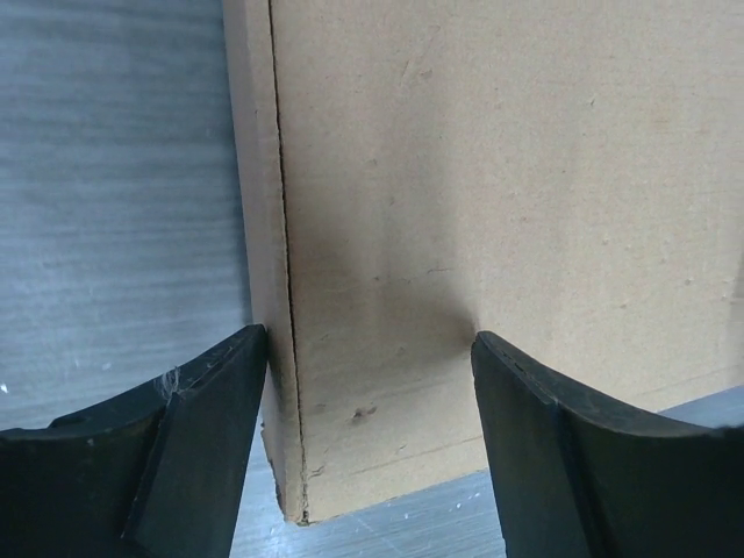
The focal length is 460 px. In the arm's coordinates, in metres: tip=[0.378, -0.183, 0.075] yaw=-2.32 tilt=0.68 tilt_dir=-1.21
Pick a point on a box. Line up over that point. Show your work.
Box: pixel (509, 167)
Where the gripper would land: (365, 332)
Offset right in the image ~ 0.046 m
Offset up in the image ~ 0.053 m
Image right, in the arm's axes = (cos(yaw), sin(yaw)) = (cos(-2.32), sin(-2.32)) = (-0.681, -0.732)
Image up, in the arm's axes = (-sin(yaw), cos(yaw)) = (0.732, -0.681)
Move = offset right * image right + offset up * image up = 0.046 * (-0.681, -0.732) + 0.053 * (0.732, -0.681) = (0.007, -0.070) m
Goal = tip + move = (0.378, -0.183) + (0.007, -0.070) = (0.385, -0.253) m
Length of the move = sqrt(0.007**2 + (-0.070)**2) = 0.070 m
Lined up before the move (within 0.02 m)? 0.070 >= 0.02, so no
